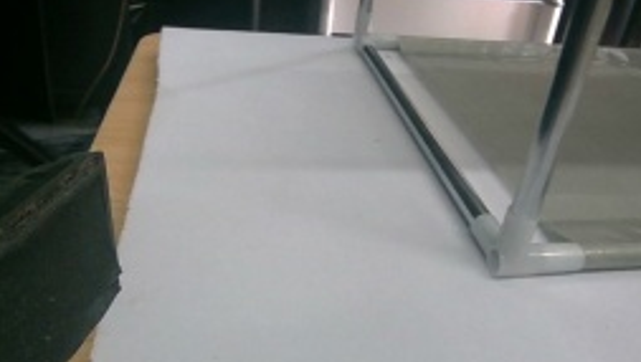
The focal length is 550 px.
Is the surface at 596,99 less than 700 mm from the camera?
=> Yes.
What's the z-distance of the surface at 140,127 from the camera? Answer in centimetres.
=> 29.6 cm.
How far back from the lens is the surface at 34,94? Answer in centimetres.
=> 143.5 cm.
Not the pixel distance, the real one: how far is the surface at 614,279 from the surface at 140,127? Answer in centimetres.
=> 23.6 cm.
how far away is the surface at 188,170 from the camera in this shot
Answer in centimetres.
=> 25.3 cm.
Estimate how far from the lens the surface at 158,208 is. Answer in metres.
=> 0.225 m.
